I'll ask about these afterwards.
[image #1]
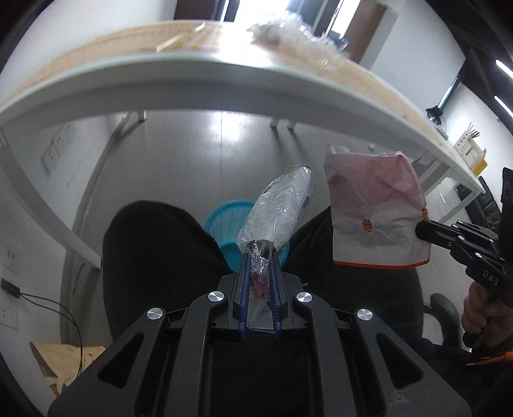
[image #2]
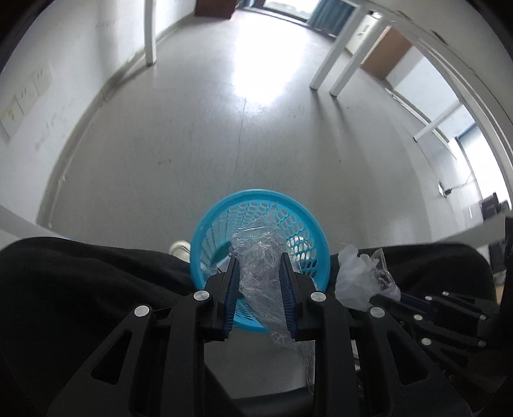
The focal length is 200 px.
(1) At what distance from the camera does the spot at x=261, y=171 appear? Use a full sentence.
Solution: The spot at x=261, y=171 lies at roughly 714 mm from the camera.
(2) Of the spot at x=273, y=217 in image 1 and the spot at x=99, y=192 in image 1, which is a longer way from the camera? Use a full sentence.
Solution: Measured from the camera, the farther of the spot at x=273, y=217 in image 1 and the spot at x=99, y=192 in image 1 is the spot at x=99, y=192 in image 1.
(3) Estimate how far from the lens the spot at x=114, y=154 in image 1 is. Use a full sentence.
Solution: The distance from the camera to the spot at x=114, y=154 in image 1 is 916 mm.
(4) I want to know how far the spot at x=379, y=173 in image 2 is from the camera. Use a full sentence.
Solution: The range from the camera to the spot at x=379, y=173 in image 2 is 927 mm.
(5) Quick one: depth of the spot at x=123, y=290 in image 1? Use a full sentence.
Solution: The photo places the spot at x=123, y=290 in image 1 at a depth of 204 mm.
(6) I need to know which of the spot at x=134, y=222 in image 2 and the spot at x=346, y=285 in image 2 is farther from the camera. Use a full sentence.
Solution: Between the spot at x=134, y=222 in image 2 and the spot at x=346, y=285 in image 2, the more distant from the lens is the spot at x=134, y=222 in image 2.
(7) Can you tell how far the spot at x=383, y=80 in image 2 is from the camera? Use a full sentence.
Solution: The camera sees the spot at x=383, y=80 in image 2 at a depth of 1699 mm.
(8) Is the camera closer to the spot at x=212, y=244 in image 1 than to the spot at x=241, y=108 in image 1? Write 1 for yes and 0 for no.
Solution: 0
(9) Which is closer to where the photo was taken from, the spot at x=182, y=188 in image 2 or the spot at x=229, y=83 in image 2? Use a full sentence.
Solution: For the spot at x=182, y=188 in image 2 versus the spot at x=229, y=83 in image 2, closer to the camera is the spot at x=182, y=188 in image 2.
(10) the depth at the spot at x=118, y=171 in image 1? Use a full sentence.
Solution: From the lens, the spot at x=118, y=171 in image 1 is about 868 mm away.
